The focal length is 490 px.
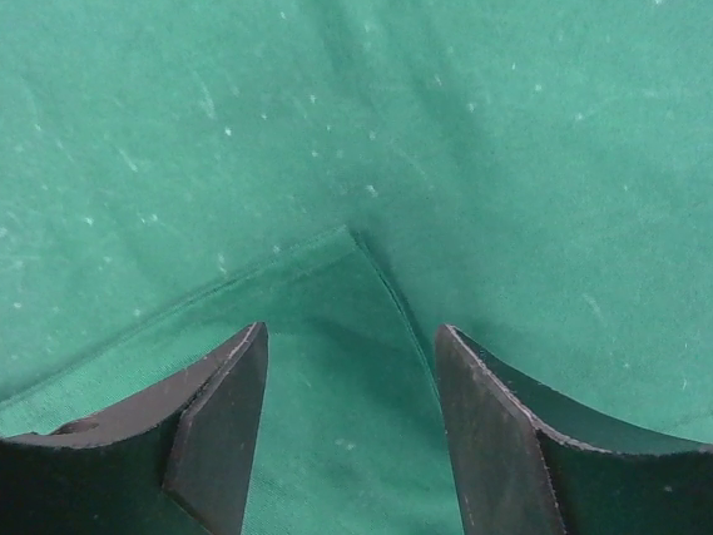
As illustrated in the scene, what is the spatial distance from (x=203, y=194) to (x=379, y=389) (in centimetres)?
9.3

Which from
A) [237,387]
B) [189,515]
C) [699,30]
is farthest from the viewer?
[699,30]

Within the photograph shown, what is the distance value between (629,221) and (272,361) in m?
0.130

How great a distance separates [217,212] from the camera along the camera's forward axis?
173mm

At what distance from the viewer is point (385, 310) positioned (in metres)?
0.171

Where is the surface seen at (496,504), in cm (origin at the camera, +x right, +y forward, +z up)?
(2.5, 8.6, -4.2)

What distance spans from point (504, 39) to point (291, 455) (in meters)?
0.161

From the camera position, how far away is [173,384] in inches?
3.77

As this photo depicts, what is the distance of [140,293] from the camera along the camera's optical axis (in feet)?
0.597

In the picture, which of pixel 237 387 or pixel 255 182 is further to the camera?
pixel 255 182

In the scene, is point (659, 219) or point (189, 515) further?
point (659, 219)

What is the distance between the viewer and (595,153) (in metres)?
0.154

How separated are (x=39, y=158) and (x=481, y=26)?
6.30 inches

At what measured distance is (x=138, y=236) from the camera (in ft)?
0.585

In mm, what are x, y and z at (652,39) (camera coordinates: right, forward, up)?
(88, 147, 68)

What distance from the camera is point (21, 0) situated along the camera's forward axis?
0.169 m

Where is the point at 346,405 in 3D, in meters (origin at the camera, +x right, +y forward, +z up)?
(-0.004, 0.179, -0.050)

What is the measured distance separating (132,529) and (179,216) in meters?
0.128

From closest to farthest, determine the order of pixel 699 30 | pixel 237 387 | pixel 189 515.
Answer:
pixel 189 515 < pixel 237 387 < pixel 699 30

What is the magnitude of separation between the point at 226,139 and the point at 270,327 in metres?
0.067

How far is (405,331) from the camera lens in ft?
0.563

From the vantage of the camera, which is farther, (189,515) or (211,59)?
(211,59)

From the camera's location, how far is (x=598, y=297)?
0.161m
